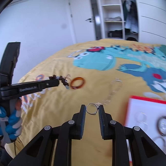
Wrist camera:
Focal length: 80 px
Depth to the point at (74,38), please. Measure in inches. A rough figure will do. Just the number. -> 86
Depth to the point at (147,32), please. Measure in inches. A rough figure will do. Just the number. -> 31
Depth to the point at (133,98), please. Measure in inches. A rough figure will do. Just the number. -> 9
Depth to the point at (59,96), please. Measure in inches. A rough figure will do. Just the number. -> 14
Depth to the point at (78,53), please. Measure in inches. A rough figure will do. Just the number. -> 29
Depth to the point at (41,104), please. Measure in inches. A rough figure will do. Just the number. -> 13
